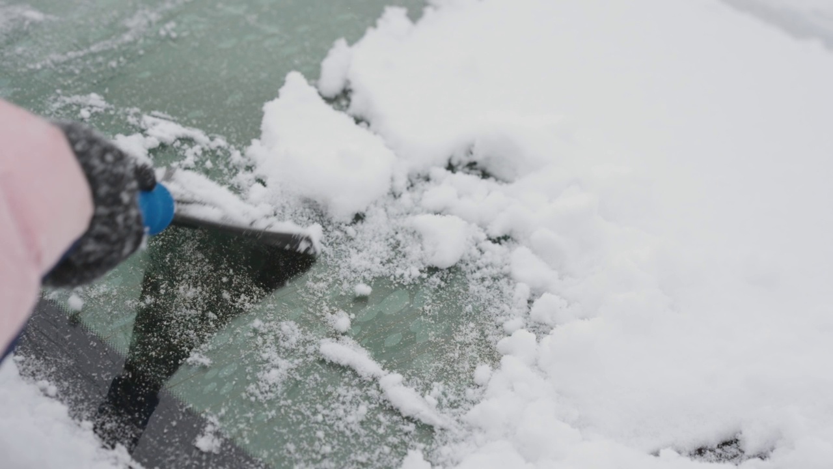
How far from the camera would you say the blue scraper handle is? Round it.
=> about 21 in
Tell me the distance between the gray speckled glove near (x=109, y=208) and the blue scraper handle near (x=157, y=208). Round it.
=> about 4 in
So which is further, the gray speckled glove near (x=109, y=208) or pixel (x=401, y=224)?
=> pixel (x=401, y=224)
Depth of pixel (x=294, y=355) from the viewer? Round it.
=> about 24 in
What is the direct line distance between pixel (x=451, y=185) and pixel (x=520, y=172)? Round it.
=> about 4 in
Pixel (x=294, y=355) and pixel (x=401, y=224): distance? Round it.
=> about 8 in
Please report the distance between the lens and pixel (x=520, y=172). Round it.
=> about 31 in
